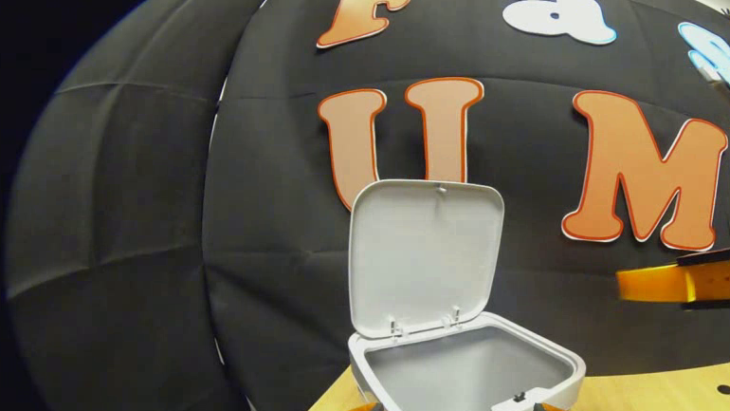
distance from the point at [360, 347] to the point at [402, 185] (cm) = 21.1
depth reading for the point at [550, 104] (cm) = 44.4
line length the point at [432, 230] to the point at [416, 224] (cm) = 2.4
